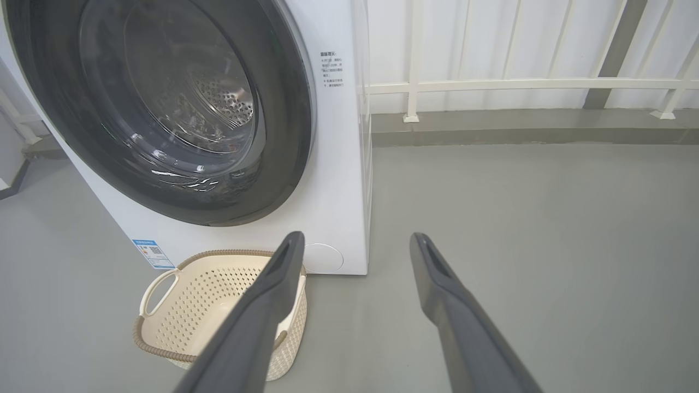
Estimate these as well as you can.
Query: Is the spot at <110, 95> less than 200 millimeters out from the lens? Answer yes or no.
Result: No
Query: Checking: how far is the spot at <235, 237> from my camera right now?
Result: 585 millimeters or so.
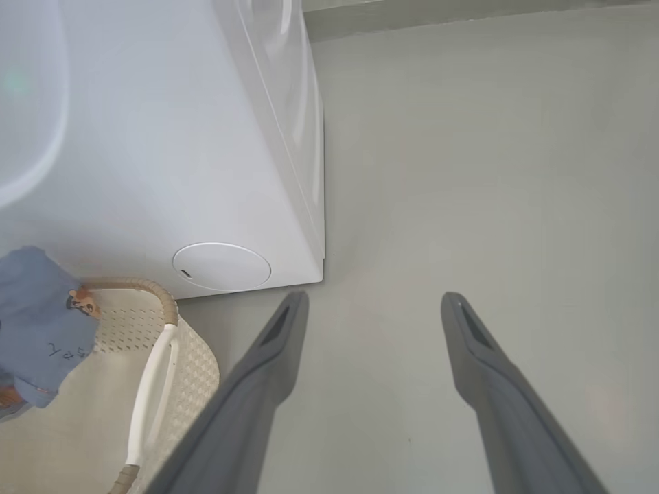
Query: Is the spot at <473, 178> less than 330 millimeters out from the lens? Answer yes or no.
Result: No
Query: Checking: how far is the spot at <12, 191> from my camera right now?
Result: 310 millimeters or so.
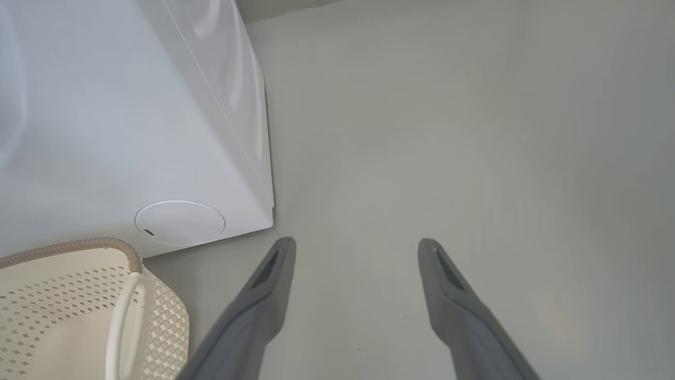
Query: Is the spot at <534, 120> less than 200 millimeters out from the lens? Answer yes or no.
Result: No
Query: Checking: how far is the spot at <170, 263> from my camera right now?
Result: 453 millimeters or so.
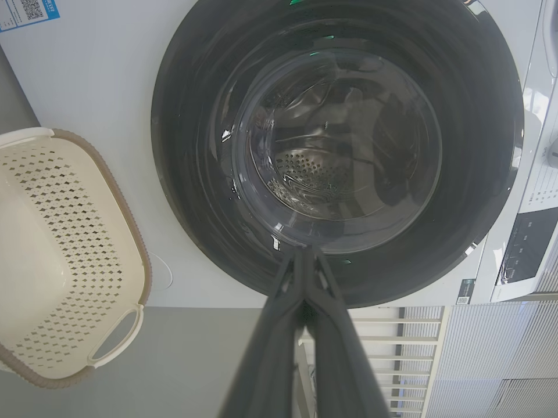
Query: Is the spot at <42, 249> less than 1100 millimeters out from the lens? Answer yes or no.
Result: Yes
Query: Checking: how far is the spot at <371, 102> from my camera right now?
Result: 352 millimeters or so.
